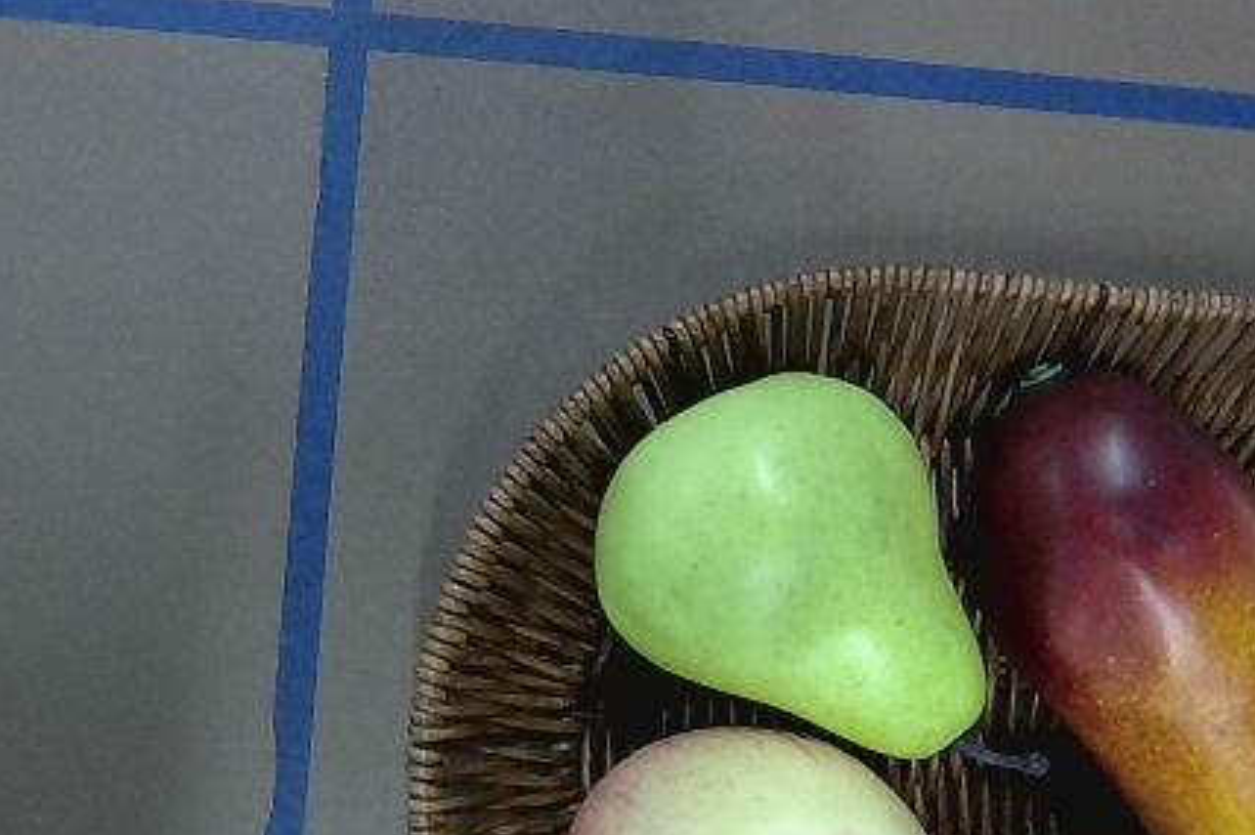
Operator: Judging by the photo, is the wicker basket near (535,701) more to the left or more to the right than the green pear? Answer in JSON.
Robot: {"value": "left"}
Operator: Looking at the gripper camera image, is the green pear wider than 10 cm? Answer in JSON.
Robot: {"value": false}
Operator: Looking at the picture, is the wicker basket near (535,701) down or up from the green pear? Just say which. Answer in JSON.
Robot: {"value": "down"}
